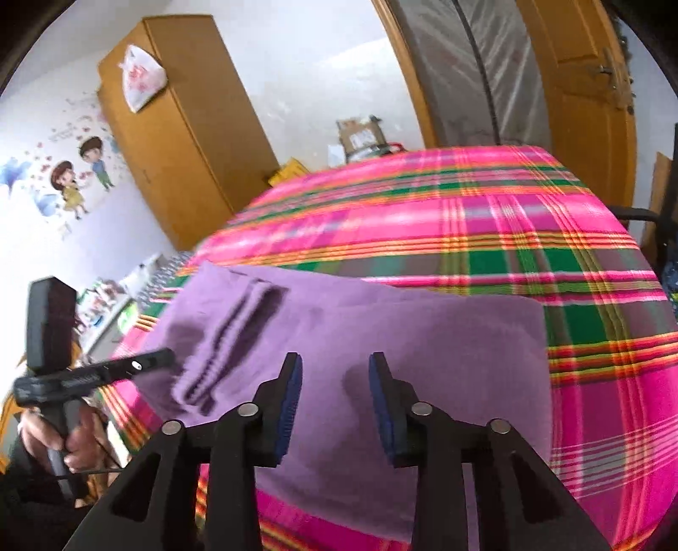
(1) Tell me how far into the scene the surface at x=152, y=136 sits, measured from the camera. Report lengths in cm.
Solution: 93.8 centimetres
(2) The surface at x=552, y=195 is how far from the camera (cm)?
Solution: 24.7 centimetres
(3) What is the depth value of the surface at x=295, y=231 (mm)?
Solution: 404 millimetres
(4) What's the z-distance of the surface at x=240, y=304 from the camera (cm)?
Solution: 23.2 centimetres
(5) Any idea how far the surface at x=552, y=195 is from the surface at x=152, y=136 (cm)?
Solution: 161.0 centimetres
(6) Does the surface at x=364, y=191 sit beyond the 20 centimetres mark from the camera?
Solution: yes
